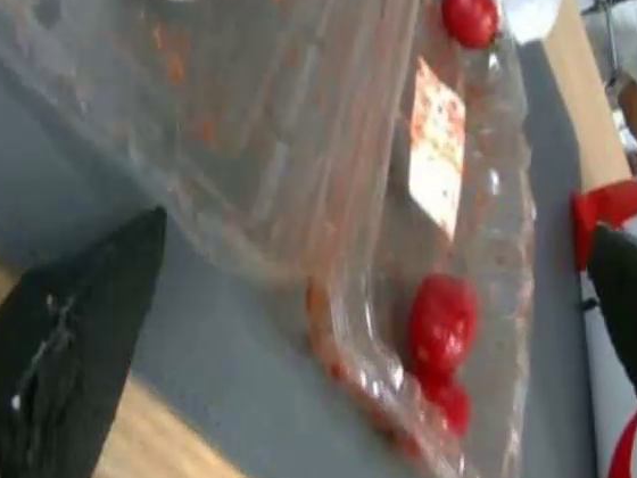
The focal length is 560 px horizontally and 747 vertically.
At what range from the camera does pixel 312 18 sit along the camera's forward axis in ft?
0.617

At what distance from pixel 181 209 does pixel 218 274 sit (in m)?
0.015

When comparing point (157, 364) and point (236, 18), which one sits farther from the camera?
point (236, 18)

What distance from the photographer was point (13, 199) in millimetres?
102

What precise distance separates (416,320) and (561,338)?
22.9cm

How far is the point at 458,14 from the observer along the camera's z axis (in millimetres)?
248

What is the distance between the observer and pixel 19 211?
103mm

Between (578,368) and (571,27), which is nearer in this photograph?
(578,368)

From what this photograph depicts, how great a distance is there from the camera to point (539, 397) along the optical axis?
1.011 ft

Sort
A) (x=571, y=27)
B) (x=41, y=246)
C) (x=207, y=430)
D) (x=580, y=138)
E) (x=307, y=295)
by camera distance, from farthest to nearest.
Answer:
1. (x=571, y=27)
2. (x=580, y=138)
3. (x=307, y=295)
4. (x=207, y=430)
5. (x=41, y=246)

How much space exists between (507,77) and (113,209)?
208 millimetres

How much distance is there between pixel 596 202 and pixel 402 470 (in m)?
0.340

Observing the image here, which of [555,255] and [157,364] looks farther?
[555,255]

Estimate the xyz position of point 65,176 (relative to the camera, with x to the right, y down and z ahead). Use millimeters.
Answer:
(-50, -9, 111)

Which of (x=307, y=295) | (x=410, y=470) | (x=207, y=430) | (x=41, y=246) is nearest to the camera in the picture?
(x=41, y=246)

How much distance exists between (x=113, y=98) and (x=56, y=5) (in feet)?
0.058

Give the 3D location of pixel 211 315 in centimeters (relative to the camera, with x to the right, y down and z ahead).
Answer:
(-2.6, 1.4, 13.3)

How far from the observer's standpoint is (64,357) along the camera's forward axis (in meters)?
0.085

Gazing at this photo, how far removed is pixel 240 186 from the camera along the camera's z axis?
0.487 feet

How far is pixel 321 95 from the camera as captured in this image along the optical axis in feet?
0.603

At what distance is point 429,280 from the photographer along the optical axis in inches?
7.24

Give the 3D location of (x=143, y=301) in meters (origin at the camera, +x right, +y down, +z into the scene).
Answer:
(-0.035, 0.009, 0.112)
